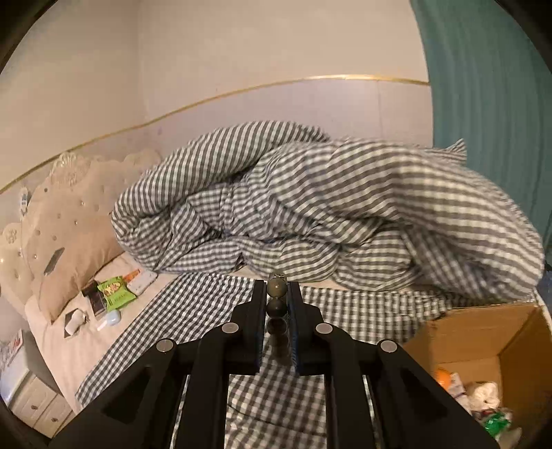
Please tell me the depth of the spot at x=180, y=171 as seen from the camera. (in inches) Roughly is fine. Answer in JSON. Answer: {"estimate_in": 18}
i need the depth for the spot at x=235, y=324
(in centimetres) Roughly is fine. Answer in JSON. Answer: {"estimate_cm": 8}
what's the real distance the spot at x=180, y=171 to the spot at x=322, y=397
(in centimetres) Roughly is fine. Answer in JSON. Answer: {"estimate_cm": 55}
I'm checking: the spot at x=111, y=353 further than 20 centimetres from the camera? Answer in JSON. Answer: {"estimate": true}
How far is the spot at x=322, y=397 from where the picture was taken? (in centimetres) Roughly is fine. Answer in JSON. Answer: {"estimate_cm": 27}
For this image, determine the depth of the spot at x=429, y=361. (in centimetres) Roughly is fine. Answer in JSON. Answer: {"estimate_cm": 16}
